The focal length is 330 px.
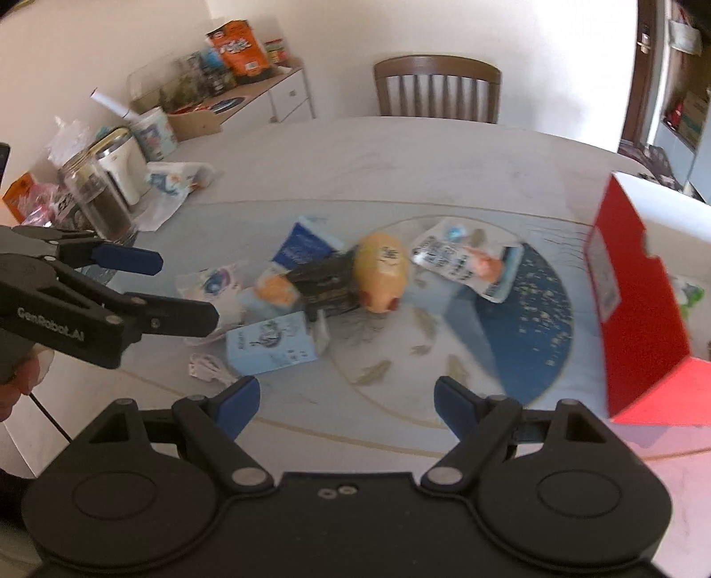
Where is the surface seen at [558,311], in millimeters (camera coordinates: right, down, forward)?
(199, 7, 270)

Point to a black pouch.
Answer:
(327, 285)

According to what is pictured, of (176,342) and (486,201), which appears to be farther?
(486,201)

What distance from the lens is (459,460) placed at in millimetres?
60

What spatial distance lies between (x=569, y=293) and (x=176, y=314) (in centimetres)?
33.4

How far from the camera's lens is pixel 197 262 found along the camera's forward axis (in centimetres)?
38.8

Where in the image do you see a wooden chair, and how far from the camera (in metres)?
(437, 86), 0.990 metres

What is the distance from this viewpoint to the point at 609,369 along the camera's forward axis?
0.217m

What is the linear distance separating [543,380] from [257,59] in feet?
3.931

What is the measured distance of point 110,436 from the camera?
0.064 meters

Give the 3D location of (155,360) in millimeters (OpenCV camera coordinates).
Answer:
(-204, 58, 302)

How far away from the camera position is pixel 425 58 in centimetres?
88.8

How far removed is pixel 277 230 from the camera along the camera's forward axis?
400mm

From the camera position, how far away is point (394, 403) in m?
0.246

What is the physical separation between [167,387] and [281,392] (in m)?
0.121

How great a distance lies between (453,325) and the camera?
281 millimetres

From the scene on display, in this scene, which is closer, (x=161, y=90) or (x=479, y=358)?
(x=479, y=358)

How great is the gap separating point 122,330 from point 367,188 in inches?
14.96

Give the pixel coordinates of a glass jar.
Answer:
(99,199)

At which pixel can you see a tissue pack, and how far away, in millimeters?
(213, 285), 290 millimeters

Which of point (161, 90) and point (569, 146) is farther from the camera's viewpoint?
point (161, 90)

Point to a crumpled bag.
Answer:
(173, 186)

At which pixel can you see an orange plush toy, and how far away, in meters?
(385, 271), 0.271 meters
